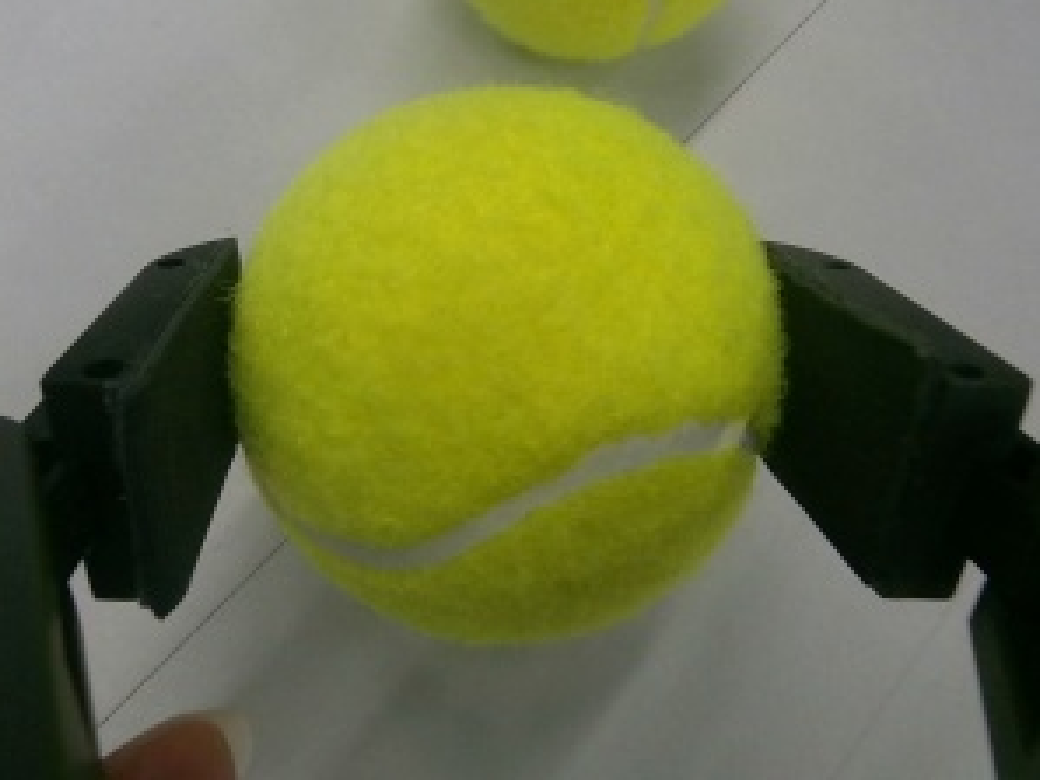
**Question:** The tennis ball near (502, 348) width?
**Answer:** approximately 6.5 cm

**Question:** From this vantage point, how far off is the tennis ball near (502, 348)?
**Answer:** approximately 7.6 cm

